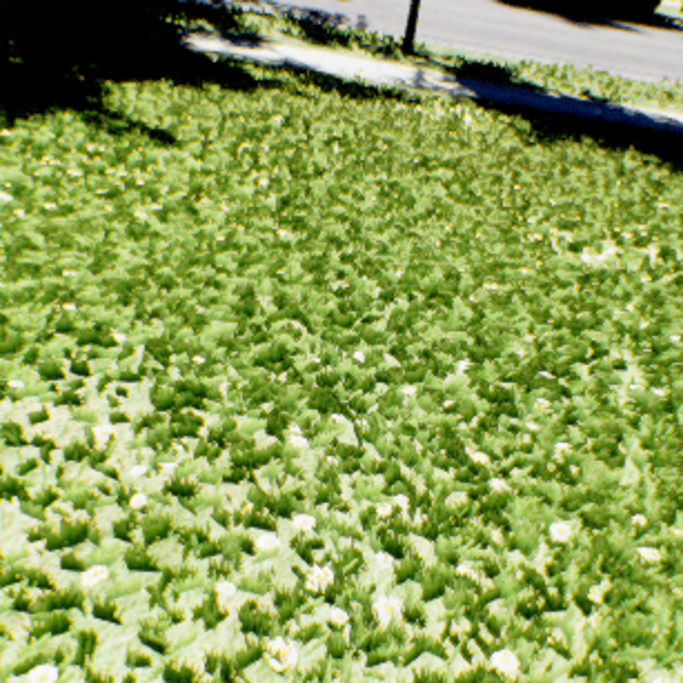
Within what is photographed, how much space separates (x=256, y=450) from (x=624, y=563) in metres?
1.44

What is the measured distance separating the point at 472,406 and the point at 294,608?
1.44 metres

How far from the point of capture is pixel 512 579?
7.62ft

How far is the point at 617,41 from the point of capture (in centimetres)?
1719

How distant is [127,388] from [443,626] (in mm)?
1721

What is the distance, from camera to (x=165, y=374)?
320cm

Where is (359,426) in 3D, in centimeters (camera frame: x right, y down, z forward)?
(8, 36, 300)

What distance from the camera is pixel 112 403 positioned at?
3.01m

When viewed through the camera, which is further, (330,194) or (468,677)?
(330,194)

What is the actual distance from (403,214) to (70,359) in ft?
10.2

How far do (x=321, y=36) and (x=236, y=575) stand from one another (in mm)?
11912

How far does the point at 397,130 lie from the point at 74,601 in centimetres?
737

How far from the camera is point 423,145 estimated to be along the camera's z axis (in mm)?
8171

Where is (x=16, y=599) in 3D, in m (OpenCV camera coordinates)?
(-0.95, 0.76, 2.08)

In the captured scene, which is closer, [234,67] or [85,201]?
[85,201]

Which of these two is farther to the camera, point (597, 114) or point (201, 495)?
point (597, 114)

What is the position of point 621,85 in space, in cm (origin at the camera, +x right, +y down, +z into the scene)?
(513, -464, 1305)

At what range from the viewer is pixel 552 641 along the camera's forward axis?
7.13ft

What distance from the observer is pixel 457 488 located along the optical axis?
2.80 meters

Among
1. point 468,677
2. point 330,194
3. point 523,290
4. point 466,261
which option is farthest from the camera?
point 330,194

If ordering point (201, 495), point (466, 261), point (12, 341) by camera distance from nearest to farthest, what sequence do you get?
point (201, 495) < point (12, 341) < point (466, 261)

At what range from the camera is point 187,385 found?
10.3 ft

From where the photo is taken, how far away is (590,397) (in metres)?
3.55
